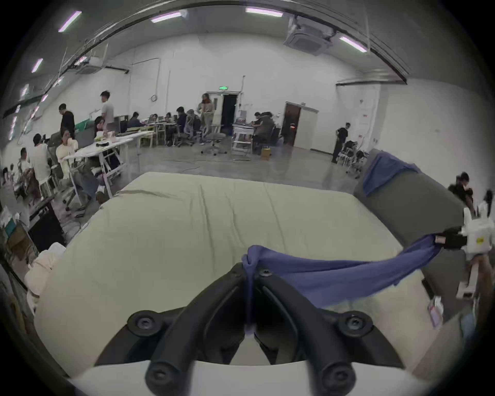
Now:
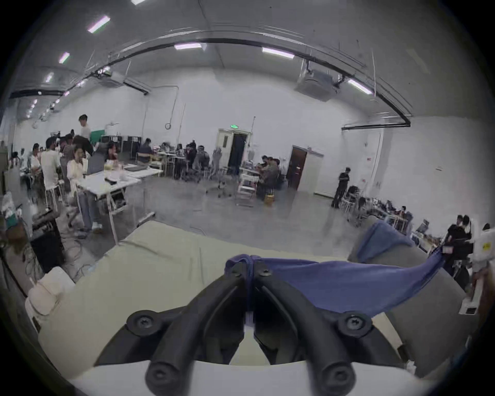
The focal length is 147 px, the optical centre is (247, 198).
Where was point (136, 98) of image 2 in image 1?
[117, 78]
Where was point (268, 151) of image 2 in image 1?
[260, 109]
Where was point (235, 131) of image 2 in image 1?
[224, 92]
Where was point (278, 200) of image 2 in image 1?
[275, 155]
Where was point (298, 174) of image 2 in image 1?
[293, 130]
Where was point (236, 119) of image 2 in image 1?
[225, 81]
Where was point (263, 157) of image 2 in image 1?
[256, 114]
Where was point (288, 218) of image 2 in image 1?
[287, 169]
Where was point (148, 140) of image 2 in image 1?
[136, 114]
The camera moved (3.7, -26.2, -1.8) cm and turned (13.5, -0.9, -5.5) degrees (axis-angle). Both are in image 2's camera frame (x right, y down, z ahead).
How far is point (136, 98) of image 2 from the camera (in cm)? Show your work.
Same point in image 1: (117, 78)
Lens distortion: too large to triangulate
Depth by eye: about 545.0 cm
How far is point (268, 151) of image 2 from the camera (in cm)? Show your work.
Same point in image 1: (260, 109)
Lens distortion: too large to triangulate
Depth by eye: about 648.2 cm
